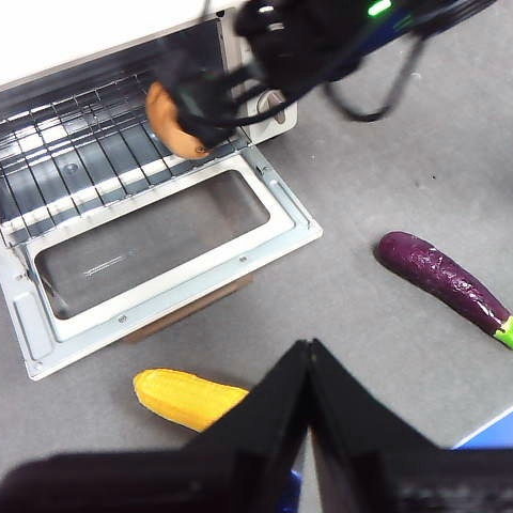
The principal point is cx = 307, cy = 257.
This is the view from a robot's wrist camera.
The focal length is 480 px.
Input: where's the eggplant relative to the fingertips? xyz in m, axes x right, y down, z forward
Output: (0.099, -0.033, 0.374)
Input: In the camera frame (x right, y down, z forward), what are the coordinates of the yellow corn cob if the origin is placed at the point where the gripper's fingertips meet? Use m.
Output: (-0.095, 0.091, 0.282)
